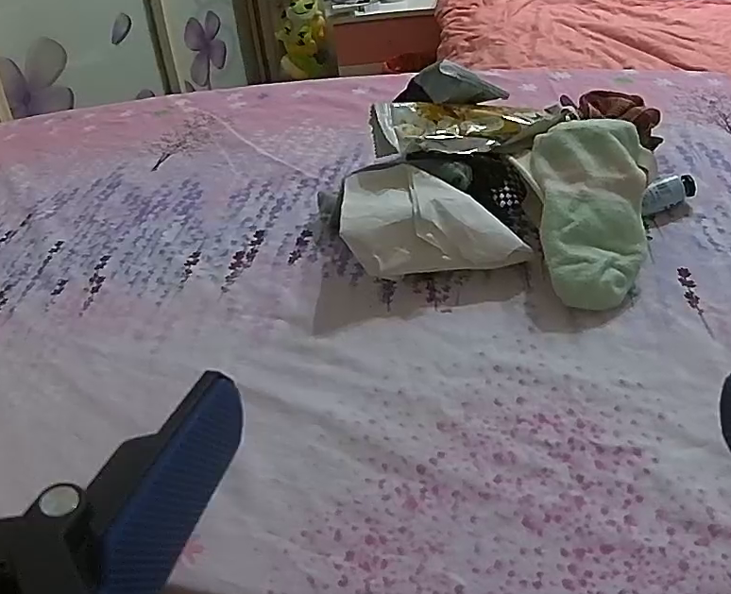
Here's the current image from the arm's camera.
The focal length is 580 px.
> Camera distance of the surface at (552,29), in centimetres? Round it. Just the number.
147
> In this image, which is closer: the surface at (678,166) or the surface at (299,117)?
surface at (678,166)
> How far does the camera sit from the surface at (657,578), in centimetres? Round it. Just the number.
18
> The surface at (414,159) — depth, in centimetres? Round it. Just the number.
36
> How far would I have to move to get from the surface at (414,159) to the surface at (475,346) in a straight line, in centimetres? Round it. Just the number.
13
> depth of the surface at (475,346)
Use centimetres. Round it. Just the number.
30
